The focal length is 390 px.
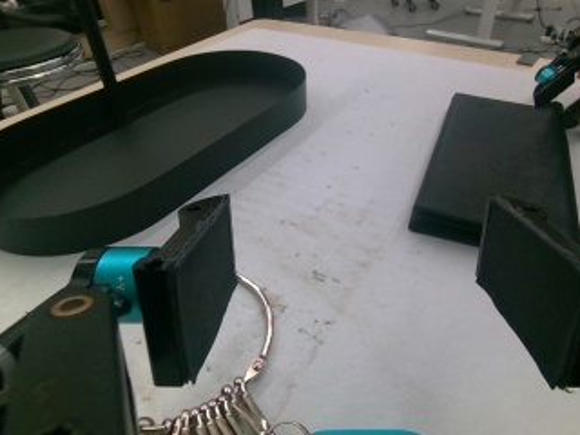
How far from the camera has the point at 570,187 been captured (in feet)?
0.82

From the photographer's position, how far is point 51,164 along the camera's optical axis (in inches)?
13.18

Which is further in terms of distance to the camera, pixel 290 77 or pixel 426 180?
pixel 290 77

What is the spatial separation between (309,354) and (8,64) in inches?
41.37

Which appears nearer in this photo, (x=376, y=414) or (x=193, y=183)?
(x=376, y=414)

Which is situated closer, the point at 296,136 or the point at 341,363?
the point at 341,363

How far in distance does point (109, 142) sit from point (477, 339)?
1.068 feet

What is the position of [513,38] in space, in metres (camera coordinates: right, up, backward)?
(1.441, 1.152, -2.408)

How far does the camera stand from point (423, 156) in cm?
30.4

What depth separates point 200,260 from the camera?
85mm

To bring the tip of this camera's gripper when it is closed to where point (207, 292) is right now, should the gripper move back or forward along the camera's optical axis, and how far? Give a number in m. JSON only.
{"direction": "back", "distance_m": 0.024}

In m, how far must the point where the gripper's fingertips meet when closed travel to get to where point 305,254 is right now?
0.12

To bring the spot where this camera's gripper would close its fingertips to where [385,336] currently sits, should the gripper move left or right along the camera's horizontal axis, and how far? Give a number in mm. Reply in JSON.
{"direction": "right", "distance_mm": 27}

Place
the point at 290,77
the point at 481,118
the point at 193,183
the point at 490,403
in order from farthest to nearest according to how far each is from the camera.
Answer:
1. the point at 290,77
2. the point at 481,118
3. the point at 193,183
4. the point at 490,403

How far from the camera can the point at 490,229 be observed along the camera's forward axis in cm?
10.3

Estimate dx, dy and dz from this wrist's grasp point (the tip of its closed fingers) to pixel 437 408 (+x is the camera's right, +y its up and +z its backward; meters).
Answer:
(0.043, -0.073, -0.047)

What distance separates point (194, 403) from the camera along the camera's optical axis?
0.17 m

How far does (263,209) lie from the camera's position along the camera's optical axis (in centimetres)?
26.8

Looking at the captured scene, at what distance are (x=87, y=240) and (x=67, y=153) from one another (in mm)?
137

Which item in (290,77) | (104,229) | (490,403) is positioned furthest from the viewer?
(290,77)

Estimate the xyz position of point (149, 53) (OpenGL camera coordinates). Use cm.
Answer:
(-87.4, 102.7, -253.3)

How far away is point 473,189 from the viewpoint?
25.0 centimetres

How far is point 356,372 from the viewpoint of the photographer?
6.89 inches

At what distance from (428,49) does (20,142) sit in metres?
0.47

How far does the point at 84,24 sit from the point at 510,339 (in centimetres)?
36.7

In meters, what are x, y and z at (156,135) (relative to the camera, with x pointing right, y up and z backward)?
(-0.118, 0.074, -0.361)

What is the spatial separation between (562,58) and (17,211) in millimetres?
453
